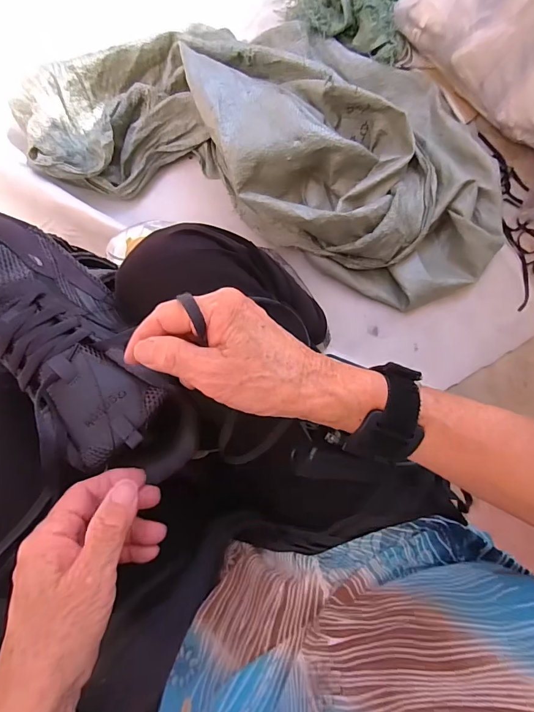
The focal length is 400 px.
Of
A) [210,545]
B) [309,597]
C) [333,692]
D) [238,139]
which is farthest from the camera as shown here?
[238,139]

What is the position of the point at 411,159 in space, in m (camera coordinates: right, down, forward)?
(0.249, -0.342, 0.671)

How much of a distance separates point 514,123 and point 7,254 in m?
0.899

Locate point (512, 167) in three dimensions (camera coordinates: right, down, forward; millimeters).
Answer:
(512, -395, 812)

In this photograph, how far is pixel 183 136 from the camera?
69.2cm

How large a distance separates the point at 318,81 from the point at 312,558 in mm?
742

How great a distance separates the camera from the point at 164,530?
0.288m

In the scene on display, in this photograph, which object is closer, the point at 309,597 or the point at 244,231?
the point at 309,597

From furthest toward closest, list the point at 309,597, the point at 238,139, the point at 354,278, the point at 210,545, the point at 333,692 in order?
the point at 354,278 > the point at 238,139 > the point at 210,545 > the point at 309,597 > the point at 333,692

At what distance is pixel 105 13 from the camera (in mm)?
761

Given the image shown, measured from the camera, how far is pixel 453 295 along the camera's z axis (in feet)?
2.573

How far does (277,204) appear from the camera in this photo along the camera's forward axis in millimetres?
636

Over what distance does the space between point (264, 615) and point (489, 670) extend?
14.9cm

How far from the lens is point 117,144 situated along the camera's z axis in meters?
0.674

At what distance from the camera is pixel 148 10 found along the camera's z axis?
778 millimetres

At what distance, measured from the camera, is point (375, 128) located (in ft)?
2.399

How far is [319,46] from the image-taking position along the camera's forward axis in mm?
753

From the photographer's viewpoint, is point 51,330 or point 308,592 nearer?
point 51,330

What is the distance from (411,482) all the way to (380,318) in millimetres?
481

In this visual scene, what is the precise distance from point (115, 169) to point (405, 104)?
1.889 feet

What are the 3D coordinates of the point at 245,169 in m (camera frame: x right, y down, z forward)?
(-0.035, -0.298, 0.614)

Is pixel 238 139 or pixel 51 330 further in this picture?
pixel 238 139

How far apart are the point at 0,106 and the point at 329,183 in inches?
25.15
